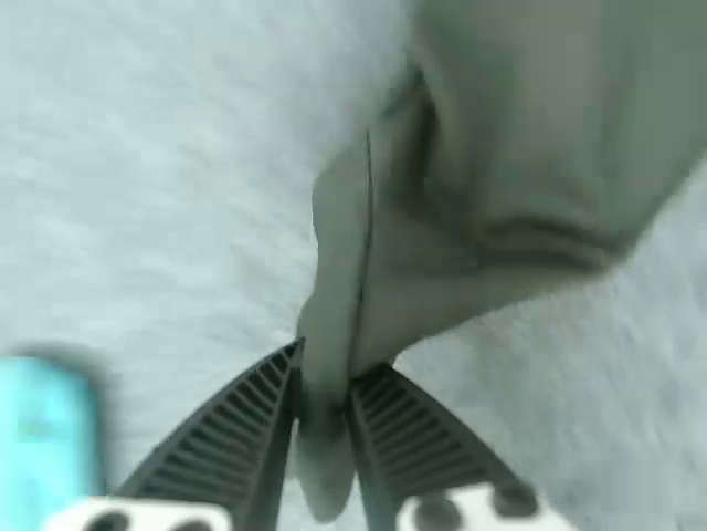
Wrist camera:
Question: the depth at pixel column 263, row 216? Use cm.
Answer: It's about 22.0 cm away.

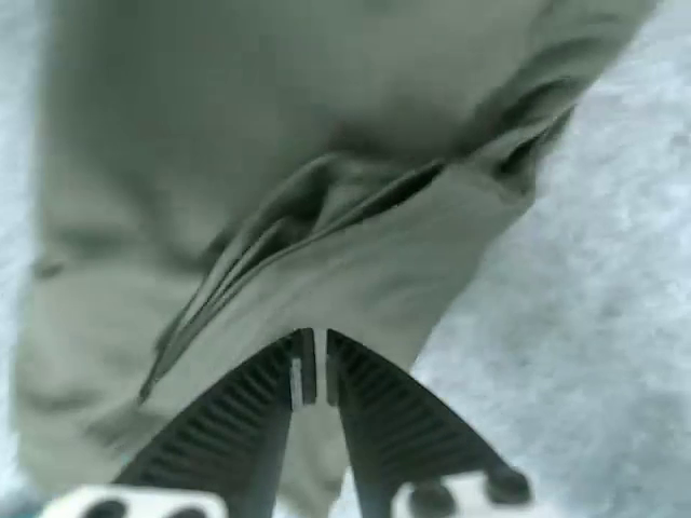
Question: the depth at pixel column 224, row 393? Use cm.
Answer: It's about 10.4 cm away.

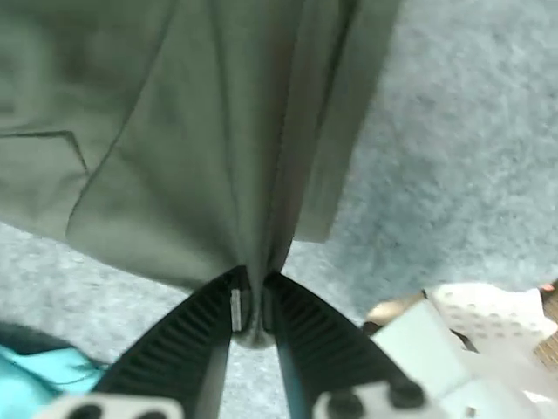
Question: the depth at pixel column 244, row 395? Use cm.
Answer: It's about 19.8 cm away.

